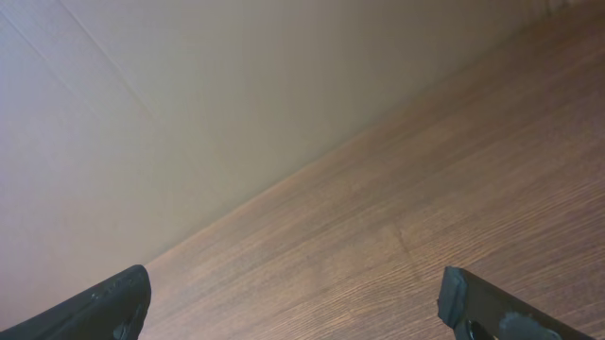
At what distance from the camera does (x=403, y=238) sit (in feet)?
1.095

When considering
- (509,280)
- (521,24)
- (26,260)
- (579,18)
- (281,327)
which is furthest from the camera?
(26,260)

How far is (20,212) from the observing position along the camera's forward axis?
646 millimetres

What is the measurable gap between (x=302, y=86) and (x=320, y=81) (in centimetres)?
3.7

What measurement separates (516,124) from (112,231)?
781 mm

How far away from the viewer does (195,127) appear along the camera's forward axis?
0.598 metres

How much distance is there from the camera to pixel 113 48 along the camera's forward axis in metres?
0.528

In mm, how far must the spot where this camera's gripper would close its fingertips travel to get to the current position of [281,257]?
351

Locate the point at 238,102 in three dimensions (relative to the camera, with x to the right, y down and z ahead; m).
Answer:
(-0.116, -0.127, 0.584)

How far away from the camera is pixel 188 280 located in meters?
0.531

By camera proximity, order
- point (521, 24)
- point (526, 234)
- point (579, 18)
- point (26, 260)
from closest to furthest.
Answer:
point (526, 234) < point (579, 18) < point (521, 24) < point (26, 260)

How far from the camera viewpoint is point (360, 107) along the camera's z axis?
1.982ft

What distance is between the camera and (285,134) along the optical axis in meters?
0.618

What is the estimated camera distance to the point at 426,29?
55.1cm

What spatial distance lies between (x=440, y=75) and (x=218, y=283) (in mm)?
547

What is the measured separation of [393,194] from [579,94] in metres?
0.240

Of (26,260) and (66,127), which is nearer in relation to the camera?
(66,127)

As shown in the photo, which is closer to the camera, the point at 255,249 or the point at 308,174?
the point at 255,249

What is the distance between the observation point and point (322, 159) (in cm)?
61.6

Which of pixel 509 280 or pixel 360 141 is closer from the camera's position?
pixel 509 280

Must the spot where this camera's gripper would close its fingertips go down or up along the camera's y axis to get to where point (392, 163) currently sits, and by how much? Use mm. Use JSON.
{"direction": "up", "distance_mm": 43}

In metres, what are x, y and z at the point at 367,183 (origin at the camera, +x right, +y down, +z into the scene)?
(0.101, 0.022, 0.457)

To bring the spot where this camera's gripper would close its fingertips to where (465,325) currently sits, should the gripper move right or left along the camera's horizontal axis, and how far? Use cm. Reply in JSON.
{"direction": "right", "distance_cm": 4.6}

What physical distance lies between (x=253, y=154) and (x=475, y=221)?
43.4cm

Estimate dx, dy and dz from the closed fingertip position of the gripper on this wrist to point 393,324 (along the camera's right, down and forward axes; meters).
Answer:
(0.082, 0.099, 0.168)

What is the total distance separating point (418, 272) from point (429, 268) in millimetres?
11

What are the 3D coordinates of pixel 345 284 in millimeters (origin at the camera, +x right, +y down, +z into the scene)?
(49, 124, 329)
